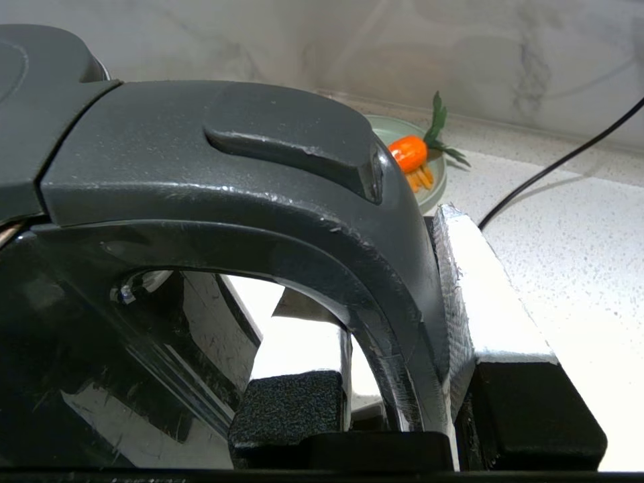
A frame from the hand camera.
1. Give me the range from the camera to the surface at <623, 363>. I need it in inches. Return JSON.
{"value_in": 16.2}
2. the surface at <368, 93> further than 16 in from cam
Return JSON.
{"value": true}
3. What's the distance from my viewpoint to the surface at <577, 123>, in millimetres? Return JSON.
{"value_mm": 519}
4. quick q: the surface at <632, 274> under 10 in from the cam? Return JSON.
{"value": false}
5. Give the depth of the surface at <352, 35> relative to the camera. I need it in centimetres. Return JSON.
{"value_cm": 52.9}
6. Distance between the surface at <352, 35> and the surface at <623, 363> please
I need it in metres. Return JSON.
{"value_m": 0.473}
